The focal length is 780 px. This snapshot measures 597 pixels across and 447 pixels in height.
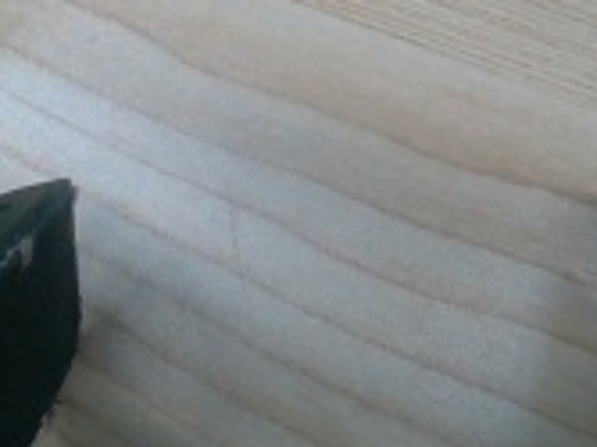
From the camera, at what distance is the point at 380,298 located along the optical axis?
10.8 cm

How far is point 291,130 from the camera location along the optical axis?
120 mm

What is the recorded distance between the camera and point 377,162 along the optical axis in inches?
4.64

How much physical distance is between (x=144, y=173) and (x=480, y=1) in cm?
6.4

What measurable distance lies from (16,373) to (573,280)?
75mm

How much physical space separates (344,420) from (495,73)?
0.201ft

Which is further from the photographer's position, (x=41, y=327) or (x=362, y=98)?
(x=362, y=98)

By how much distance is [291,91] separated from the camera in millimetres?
123

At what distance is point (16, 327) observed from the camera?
0.074m

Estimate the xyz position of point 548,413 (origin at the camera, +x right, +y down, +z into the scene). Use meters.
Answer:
(0.032, 0.024, 0.102)

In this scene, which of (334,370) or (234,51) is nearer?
(334,370)

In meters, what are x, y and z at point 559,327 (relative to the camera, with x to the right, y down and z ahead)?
(0.035, 0.014, 0.107)

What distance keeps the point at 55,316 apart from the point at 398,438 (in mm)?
45

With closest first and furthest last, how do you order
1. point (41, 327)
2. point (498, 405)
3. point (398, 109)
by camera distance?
point (41, 327) → point (498, 405) → point (398, 109)

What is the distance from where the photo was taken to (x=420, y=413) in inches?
3.98

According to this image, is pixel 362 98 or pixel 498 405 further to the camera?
pixel 362 98

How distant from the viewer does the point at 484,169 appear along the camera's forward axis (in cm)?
11.8

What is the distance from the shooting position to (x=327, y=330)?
0.347ft

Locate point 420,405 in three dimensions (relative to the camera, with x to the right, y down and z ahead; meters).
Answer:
(0.016, 0.023, 0.102)

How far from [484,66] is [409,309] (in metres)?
0.045

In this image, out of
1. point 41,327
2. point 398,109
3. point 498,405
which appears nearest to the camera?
point 41,327

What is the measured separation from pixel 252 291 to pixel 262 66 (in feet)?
0.128

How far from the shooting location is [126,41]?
12.7 centimetres
